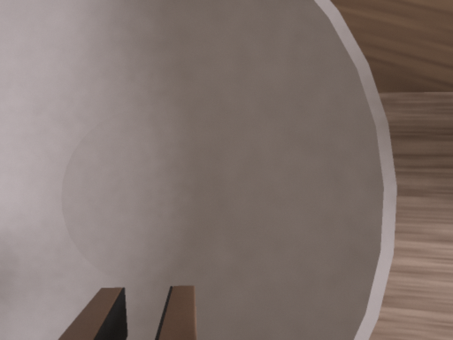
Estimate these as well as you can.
The straight-line distance between the gripper tips and the bowl at <192, 167> is 7.0 centimetres.
The straight-line distance between the gripper tips and the spot at pixel <89, 292> is 7.3 centimetres.
The straight-line distance between the gripper tips and the spot at pixel <65, 80> is 11.2 centimetres.
The straight-line distance between the gripper tips and the spot at pixel <272, 147> is 7.4 centimetres.
